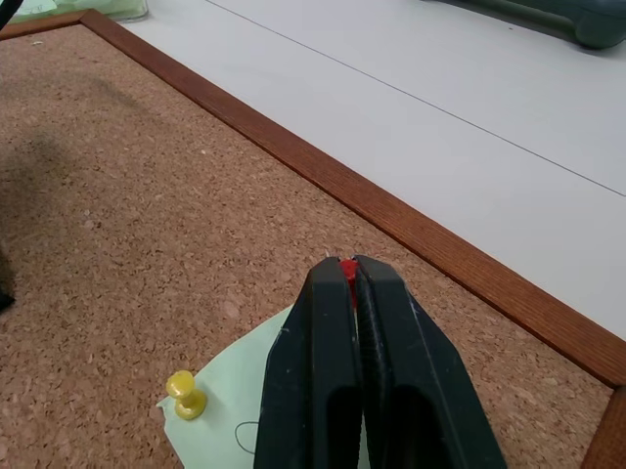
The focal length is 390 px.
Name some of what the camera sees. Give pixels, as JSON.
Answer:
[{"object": "red pushpin", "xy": [346, 270]}]

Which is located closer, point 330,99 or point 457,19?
point 330,99

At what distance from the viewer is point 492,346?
0.116 m

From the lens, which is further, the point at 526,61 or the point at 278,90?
the point at 526,61

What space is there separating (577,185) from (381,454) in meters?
0.185

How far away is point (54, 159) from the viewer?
166mm

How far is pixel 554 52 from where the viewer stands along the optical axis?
0.304m

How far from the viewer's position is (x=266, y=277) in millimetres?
129

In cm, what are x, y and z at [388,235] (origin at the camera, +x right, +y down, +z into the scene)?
(3.0, 0.1, 14.5)

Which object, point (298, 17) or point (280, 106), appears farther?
point (298, 17)

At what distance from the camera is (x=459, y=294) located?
0.420 feet

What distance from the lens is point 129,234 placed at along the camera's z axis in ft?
0.456

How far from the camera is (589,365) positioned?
0.364 feet

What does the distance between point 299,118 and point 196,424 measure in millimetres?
168

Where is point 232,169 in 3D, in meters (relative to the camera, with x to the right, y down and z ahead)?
(-0.032, -0.028, 0.167)

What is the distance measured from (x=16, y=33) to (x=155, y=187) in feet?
0.630

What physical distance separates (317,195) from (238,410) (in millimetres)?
87

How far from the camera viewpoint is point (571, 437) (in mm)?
99
